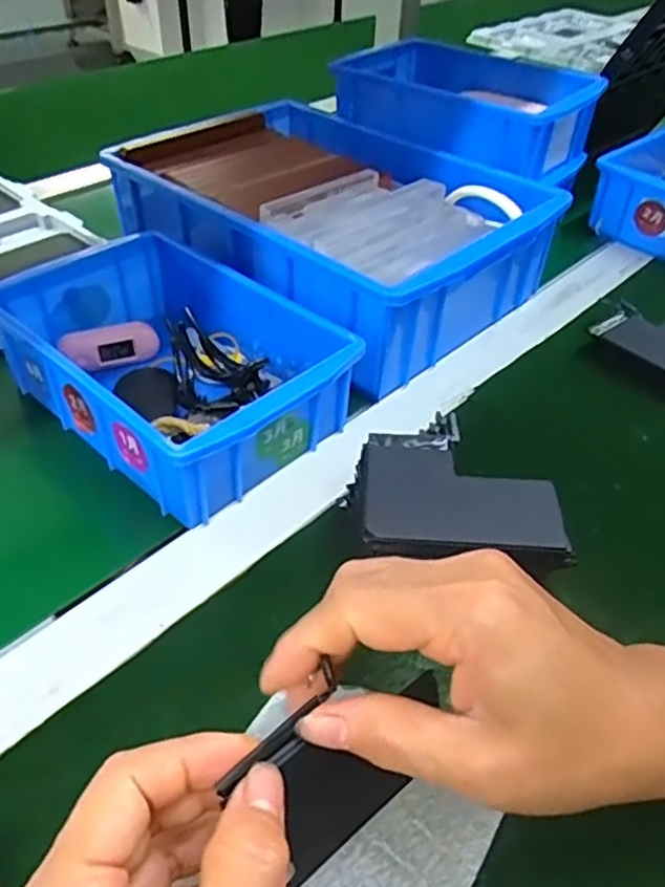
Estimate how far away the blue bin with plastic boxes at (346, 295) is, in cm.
53.6
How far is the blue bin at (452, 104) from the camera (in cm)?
58.9
